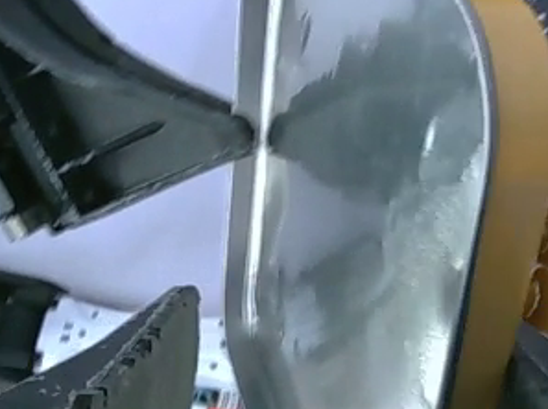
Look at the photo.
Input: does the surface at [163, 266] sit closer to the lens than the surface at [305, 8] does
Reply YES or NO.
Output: NO
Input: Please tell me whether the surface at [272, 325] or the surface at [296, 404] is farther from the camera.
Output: The surface at [272, 325]
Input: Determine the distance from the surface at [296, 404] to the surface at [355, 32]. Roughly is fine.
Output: 12 centimetres
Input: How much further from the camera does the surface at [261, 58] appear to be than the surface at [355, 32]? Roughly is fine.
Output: 9 centimetres
